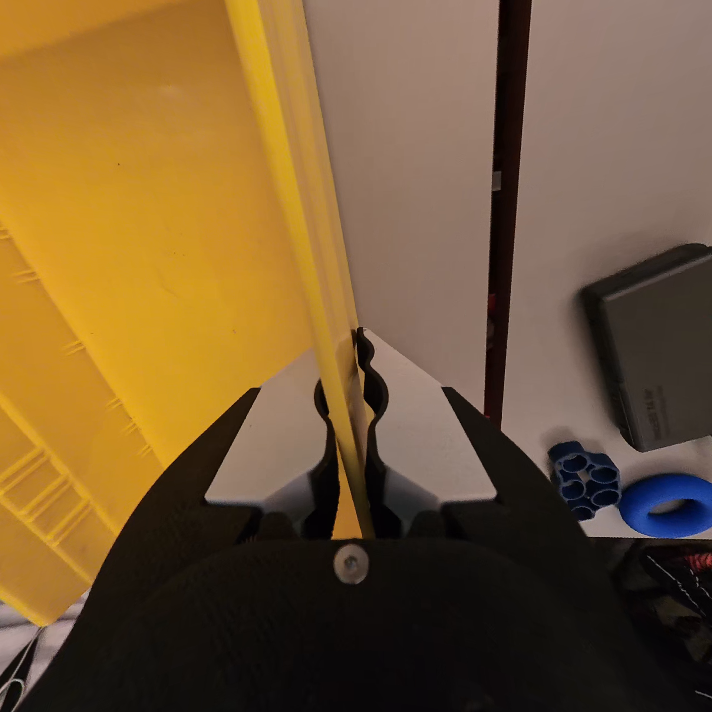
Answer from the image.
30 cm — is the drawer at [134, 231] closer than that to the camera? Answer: yes
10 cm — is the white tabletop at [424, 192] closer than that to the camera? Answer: no
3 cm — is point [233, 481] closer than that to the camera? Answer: no
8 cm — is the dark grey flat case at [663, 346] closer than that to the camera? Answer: no
